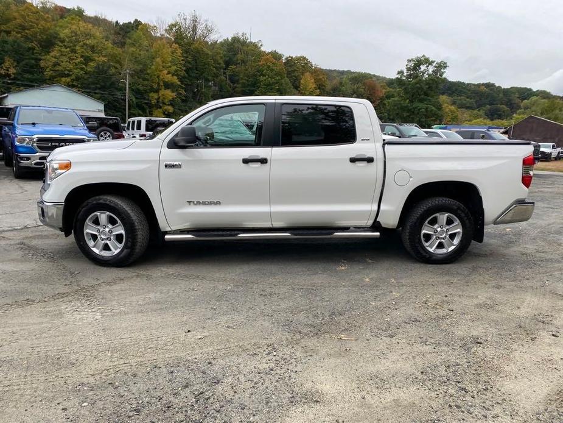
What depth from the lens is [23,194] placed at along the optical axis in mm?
9484

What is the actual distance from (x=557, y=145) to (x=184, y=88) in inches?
2258

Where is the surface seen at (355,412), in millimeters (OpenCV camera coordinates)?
(428, 1170, 2424)

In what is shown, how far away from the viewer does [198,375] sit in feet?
9.08

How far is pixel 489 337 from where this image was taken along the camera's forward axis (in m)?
3.32

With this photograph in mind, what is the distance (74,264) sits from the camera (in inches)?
195

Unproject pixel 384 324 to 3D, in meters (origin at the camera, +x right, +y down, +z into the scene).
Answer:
(0.87, 0.95, 3.52)

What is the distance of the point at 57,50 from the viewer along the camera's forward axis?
56.6 meters

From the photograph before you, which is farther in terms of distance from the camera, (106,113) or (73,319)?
(106,113)

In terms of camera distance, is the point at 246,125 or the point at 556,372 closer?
the point at 556,372

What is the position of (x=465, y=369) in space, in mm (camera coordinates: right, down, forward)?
(1269, 1087, 2869)

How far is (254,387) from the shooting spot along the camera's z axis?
2641mm

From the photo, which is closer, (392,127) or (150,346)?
(150,346)

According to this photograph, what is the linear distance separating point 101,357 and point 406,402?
6.86 feet

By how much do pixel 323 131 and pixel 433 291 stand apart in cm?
211

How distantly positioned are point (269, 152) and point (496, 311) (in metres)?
2.77

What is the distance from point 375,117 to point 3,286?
173 inches

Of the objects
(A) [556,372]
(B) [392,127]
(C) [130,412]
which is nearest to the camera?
(C) [130,412]

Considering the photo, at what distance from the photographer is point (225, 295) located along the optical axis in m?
4.10

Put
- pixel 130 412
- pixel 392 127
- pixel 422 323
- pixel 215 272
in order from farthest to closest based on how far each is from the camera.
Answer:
1. pixel 392 127
2. pixel 215 272
3. pixel 422 323
4. pixel 130 412

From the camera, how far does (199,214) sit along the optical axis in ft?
15.6

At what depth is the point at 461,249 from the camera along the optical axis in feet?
16.5

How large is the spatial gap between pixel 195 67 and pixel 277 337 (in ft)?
248
